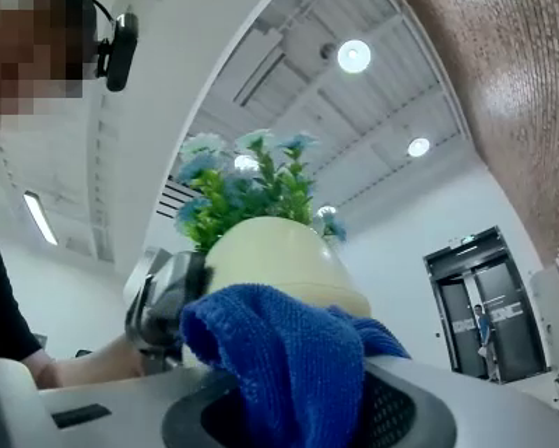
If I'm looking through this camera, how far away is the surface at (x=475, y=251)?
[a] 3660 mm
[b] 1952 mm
a
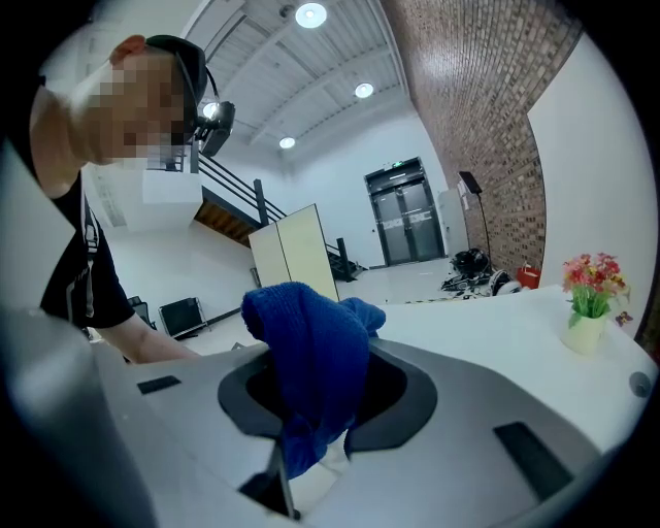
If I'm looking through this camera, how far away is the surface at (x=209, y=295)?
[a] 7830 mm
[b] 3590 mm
b
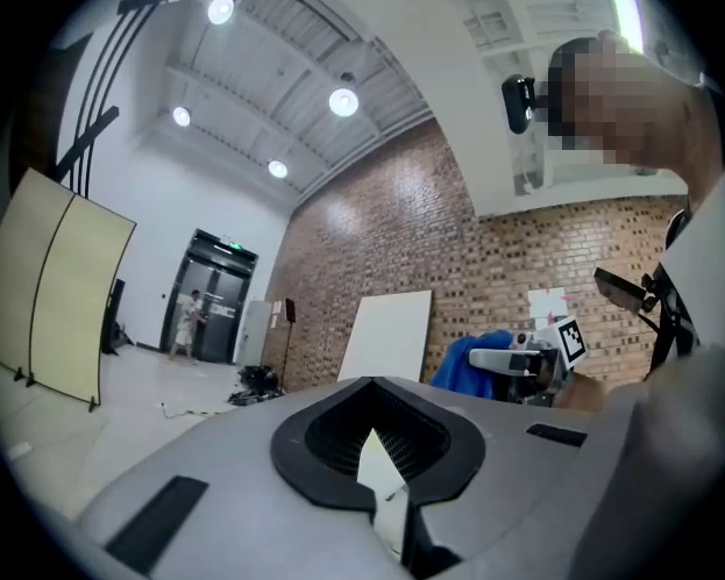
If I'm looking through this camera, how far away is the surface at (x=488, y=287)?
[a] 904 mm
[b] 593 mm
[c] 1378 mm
c
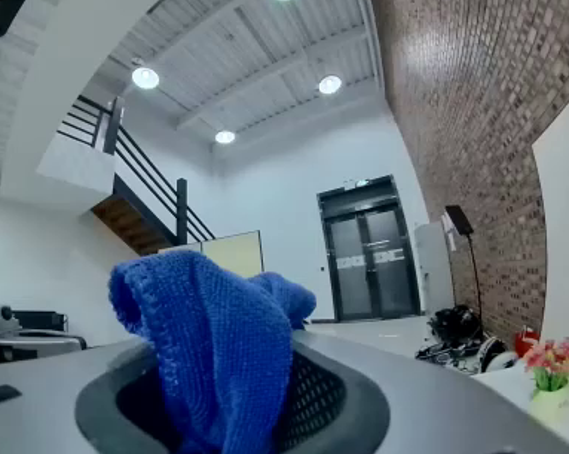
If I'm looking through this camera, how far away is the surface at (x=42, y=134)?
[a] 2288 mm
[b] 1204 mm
b
